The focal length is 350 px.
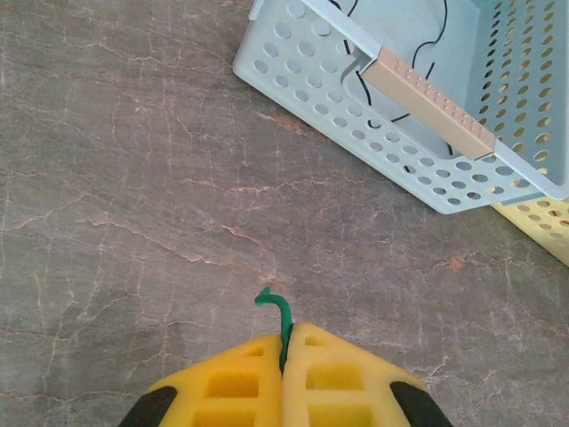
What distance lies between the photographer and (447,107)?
0.168 meters

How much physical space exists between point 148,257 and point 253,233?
0.058 m

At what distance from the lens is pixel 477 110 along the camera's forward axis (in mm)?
307

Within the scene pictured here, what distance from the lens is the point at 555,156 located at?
0.727 ft

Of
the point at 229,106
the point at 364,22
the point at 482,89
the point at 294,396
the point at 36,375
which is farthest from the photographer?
the point at 482,89

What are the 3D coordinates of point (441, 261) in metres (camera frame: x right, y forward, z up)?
(0.121, 0.261, -0.035)

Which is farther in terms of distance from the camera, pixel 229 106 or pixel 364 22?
pixel 364 22

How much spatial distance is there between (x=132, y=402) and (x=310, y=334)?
121 mm

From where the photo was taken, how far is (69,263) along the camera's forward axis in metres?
0.158

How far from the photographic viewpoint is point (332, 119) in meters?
0.214

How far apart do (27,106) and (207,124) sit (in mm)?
88

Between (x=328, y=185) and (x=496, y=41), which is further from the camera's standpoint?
(x=496, y=41)

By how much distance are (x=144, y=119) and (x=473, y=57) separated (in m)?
0.328

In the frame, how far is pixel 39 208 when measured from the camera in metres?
0.158

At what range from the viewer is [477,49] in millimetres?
350

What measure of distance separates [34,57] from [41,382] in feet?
0.504

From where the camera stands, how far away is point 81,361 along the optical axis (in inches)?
5.95

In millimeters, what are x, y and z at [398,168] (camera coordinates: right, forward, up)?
(79, 233, 31)

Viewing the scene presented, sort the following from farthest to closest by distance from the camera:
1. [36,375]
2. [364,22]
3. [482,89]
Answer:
[482,89] → [364,22] → [36,375]

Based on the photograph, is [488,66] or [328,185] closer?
[328,185]

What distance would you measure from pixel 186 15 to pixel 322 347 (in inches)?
8.75

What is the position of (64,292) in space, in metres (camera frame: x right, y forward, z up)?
(-0.096, 0.155, -0.035)

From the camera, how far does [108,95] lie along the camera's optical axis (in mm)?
185
